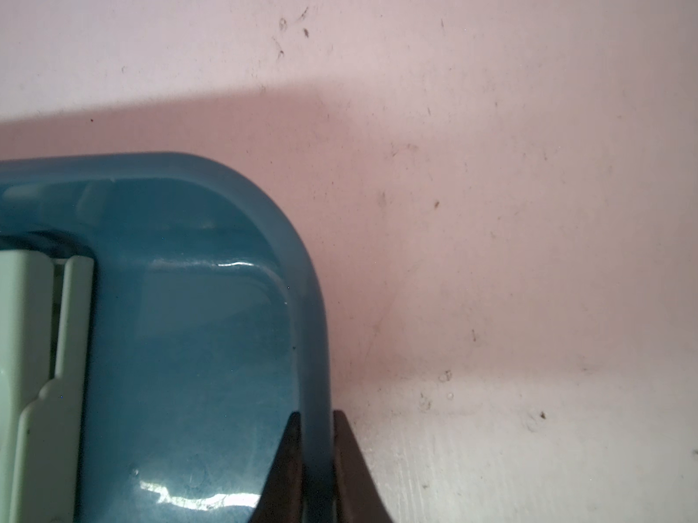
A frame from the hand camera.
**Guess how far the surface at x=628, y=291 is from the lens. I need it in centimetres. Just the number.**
13.9

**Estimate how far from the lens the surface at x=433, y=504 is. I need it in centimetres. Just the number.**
13.5

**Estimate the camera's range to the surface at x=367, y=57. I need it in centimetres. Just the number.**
15.4

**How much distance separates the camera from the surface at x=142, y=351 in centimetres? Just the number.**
13.5

